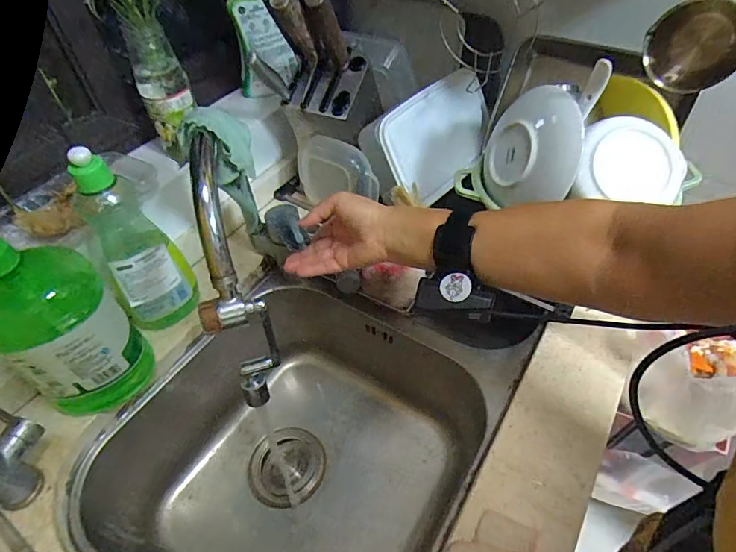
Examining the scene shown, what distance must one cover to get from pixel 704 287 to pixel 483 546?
11.31 inches

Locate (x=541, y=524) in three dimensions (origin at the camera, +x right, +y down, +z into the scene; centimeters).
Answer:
(16.6, 23.6, 41.9)

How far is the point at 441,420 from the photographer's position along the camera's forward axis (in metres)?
0.676

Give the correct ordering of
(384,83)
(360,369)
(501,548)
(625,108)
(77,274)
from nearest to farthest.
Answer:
(501,548) < (77,274) < (625,108) < (384,83) < (360,369)

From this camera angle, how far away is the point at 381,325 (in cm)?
62.2

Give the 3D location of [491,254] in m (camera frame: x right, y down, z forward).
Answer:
(0.107, -0.019, 0.383)

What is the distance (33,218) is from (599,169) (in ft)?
2.008

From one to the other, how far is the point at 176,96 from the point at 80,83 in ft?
0.365

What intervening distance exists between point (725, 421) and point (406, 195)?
44.8cm

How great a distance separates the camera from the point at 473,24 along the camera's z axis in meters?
0.622

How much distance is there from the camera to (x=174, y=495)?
63.7cm

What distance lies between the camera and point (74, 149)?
1.352ft

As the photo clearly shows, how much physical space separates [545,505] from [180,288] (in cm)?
48.0

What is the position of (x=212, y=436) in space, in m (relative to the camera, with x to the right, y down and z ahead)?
(-0.248, 0.254, 0.698)

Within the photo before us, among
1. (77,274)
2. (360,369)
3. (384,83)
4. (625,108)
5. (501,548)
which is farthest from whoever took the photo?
(360,369)

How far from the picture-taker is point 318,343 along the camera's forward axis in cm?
75.0

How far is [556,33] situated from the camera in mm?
605

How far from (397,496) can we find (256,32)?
70.1 centimetres

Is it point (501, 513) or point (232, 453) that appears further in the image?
point (232, 453)

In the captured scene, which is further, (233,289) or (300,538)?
(300,538)

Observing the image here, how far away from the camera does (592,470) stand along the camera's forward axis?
1.484 feet

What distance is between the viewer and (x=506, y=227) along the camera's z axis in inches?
14.73

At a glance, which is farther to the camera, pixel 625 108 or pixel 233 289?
pixel 625 108
